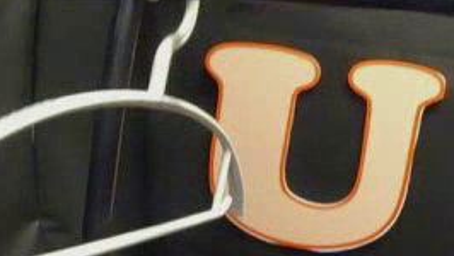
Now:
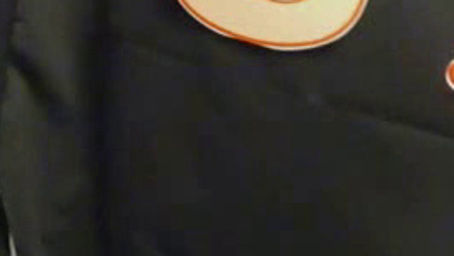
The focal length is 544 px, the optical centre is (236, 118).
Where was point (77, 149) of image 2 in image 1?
out of view
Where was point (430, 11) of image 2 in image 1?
out of view
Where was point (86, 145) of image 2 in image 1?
out of view
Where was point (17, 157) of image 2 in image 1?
out of view
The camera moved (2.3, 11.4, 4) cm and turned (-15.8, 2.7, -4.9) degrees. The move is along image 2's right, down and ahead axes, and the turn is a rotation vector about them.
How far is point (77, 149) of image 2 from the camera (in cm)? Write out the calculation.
In image 1: out of view, so can't triangulate
Estimated depth ≈ 94.8 cm
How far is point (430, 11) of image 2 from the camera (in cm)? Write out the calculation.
In image 1: out of view, so can't triangulate
Estimated depth ≈ 72.1 cm
